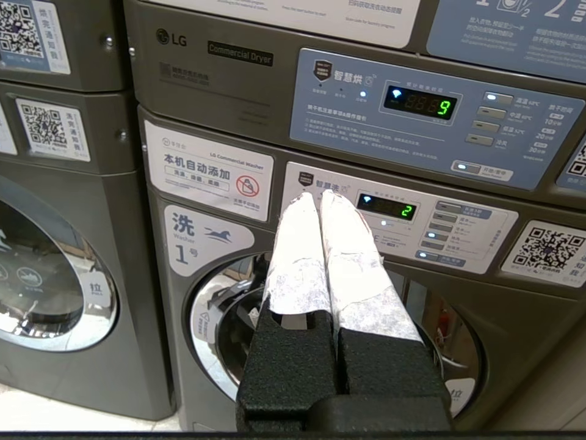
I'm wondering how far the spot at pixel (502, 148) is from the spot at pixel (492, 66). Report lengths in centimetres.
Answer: Approximately 9.0 centimetres
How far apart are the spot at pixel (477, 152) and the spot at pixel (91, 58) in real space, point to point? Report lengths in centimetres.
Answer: Approximately 49.0 centimetres
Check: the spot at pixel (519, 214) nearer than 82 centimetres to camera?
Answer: Yes
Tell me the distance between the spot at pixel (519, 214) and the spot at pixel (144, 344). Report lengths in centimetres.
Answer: Approximately 80.1 centimetres
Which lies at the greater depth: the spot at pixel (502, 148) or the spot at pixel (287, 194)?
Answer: The spot at pixel (287, 194)
